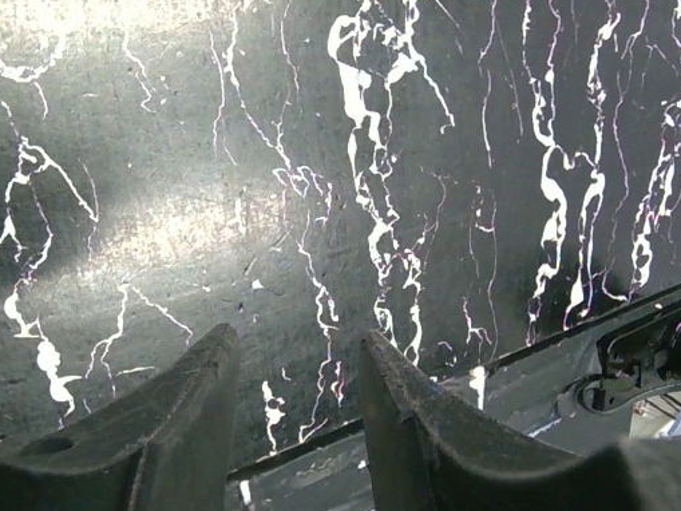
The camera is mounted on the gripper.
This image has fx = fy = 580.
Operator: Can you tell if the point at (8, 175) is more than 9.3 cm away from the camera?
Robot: Yes.
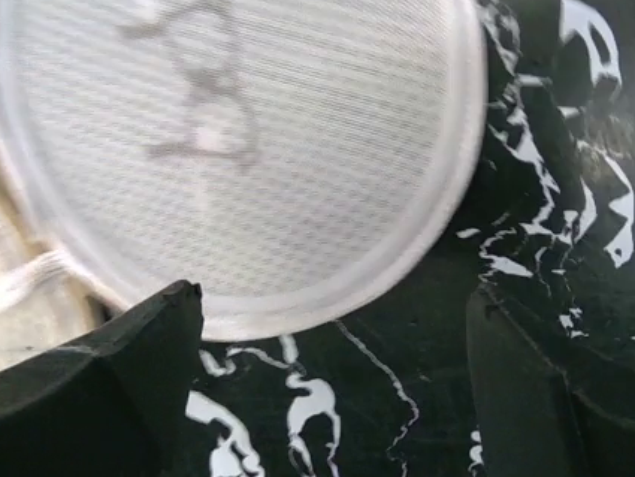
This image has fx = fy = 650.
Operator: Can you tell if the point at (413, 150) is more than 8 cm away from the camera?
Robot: Yes.
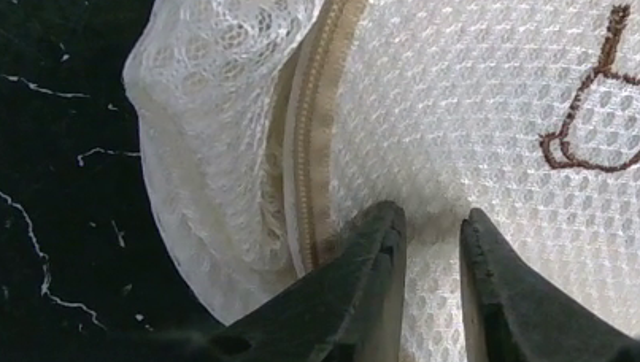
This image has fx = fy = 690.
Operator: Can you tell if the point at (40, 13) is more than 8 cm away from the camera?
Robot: Yes.
